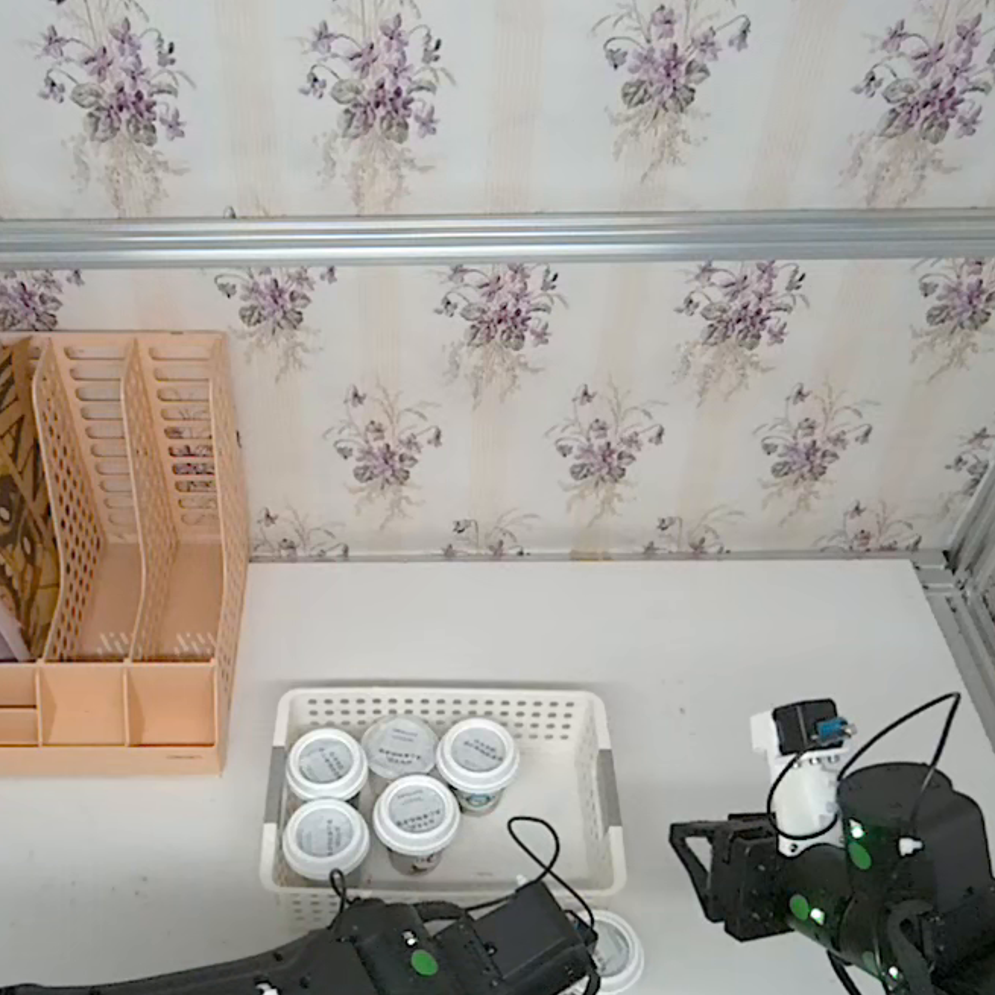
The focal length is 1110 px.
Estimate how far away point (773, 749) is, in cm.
68.7
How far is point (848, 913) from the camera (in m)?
0.626
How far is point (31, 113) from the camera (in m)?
0.910
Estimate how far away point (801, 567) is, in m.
1.258
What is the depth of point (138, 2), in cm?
85.1
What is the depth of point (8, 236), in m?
0.974
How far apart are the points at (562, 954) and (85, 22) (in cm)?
77.9
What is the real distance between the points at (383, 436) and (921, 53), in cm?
57.3
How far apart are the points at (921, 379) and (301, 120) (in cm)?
65.8
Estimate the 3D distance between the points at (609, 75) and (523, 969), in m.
0.717
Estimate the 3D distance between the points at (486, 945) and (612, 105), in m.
0.701
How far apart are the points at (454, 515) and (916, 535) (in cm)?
53.3
